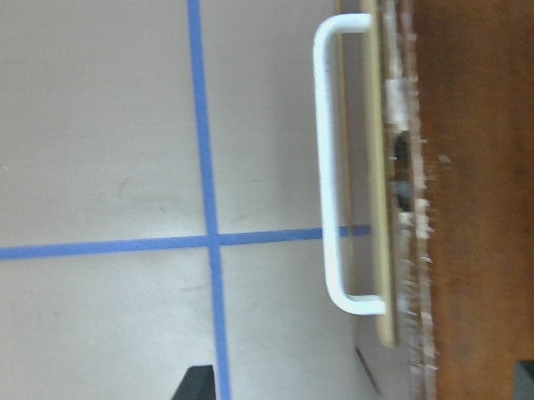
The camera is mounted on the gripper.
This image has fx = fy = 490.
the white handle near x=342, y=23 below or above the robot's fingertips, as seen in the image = above
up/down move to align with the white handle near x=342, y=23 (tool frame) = 14.2 cm up
